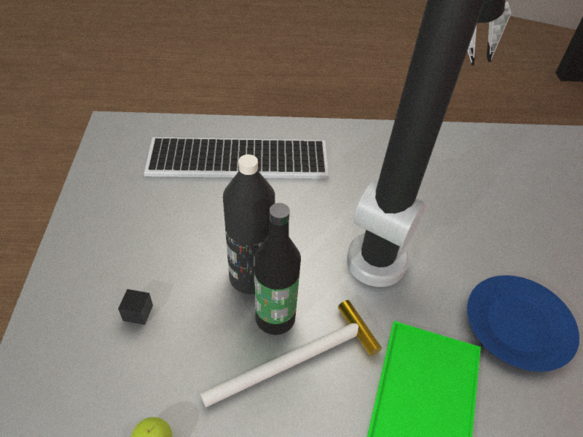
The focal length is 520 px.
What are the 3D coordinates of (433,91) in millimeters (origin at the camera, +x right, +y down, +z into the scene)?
(204, -183, 748)

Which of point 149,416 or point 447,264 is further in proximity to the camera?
point 447,264

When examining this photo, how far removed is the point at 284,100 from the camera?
2723mm

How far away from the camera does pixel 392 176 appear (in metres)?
0.87

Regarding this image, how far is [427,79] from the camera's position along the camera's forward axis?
2.425 feet

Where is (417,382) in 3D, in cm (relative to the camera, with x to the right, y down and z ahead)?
(22.1, 28.7, 91.0)

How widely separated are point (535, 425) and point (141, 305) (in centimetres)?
71.2

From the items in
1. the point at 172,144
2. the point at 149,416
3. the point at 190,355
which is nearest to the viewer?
the point at 149,416

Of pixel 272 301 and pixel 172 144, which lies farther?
pixel 172 144

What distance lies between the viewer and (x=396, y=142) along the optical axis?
0.83 meters

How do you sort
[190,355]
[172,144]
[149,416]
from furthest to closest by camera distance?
[172,144] > [190,355] > [149,416]

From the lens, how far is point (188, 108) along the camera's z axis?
8.670 ft

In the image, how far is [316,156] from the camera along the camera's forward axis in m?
1.27

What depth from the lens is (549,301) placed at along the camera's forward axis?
102.3cm

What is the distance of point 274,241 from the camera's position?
79.4 centimetres

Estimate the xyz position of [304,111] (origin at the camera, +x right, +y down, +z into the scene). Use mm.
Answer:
(65, -548, 2668)

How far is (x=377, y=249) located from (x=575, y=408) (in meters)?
0.43

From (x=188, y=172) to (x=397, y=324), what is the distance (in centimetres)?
58.7

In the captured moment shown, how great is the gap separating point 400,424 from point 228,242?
16.69 inches

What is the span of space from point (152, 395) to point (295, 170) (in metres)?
0.60

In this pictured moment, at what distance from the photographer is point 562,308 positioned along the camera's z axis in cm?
101.1

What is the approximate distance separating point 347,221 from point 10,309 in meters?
1.34
